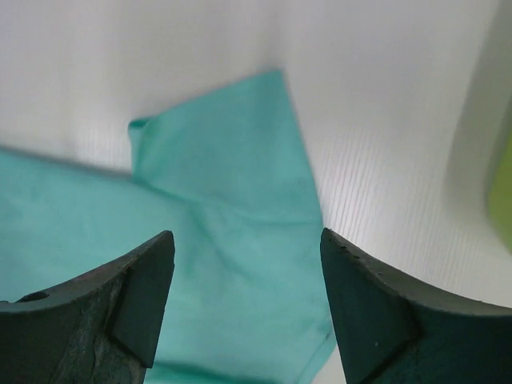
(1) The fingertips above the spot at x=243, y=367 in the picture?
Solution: Yes.
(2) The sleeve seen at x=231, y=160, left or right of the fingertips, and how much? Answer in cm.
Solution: Left 1.8 cm.
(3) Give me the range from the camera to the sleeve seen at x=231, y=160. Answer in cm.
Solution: 28.9 cm.
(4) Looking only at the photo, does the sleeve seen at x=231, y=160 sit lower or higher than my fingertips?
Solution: Higher.
